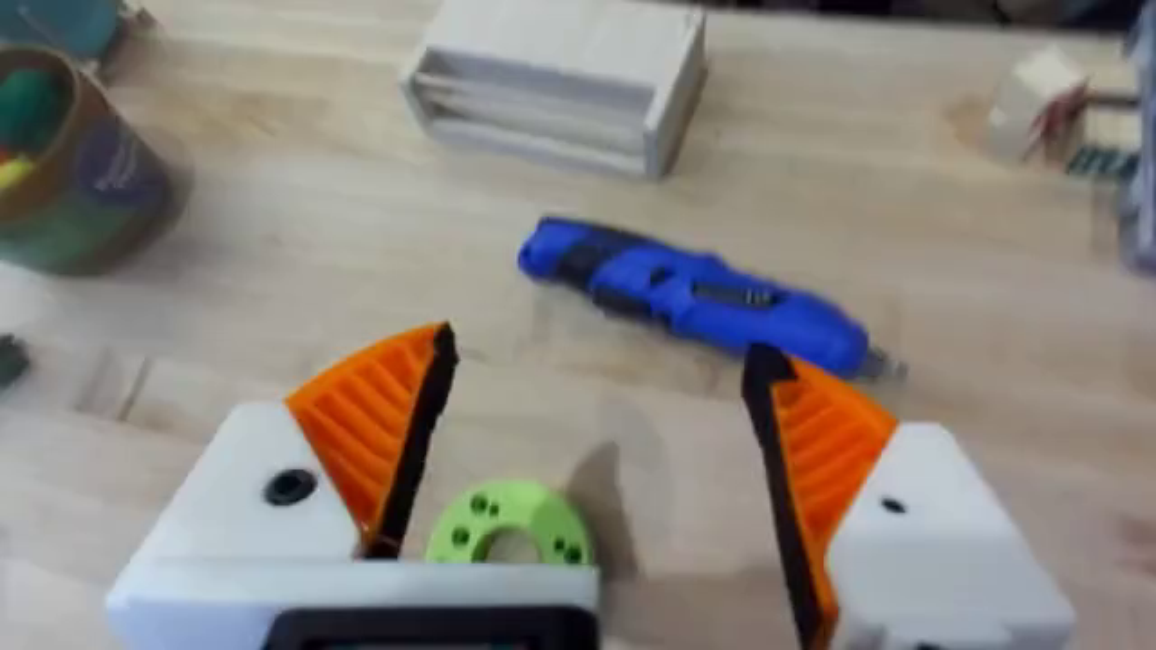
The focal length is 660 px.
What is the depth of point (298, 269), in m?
0.45
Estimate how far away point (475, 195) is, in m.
0.46
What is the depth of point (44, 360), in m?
0.45
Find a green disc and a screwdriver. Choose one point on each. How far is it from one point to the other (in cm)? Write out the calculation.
Green disc: pixel (510, 522), depth ≈ 34.3 cm
Screwdriver: pixel (696, 302), depth ≈ 35.9 cm
Gap in the image plane ≈ 15.2 cm
Depth gap = 35.9 - 34.3 = 1.6 cm
Distance = √(gap in the image plane² + depth gap²) = √(15.2² + 1.6²) = 15.3 cm
